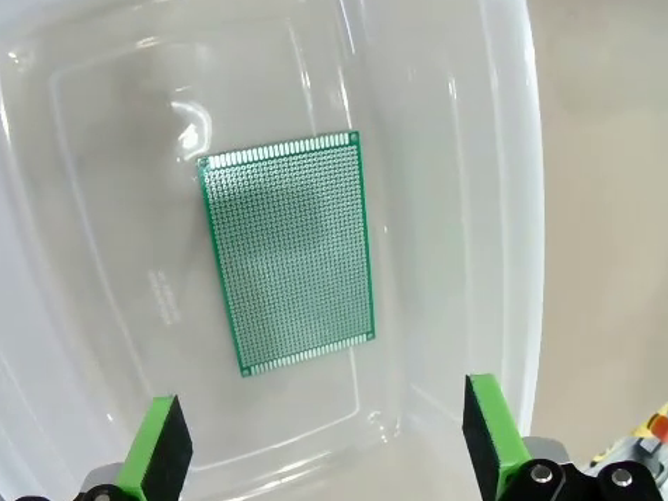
For the log: distance between the green PCB at column 288, row 253 and point column 602, row 256?
About 9.9in.
The box at column 510, row 174 nearer to the lens than point column 397, row 132?
Yes.
The green PCB at column 288, row 253 and point column 602, row 256: which is further from the camera?
Point column 602, row 256, I'd say.
depth of point column 403, row 414
13.0in or so.
checking depth order, point column 296, row 445 or point column 11, row 291 nearer the camera?
Point column 11, row 291 is closer to the camera.
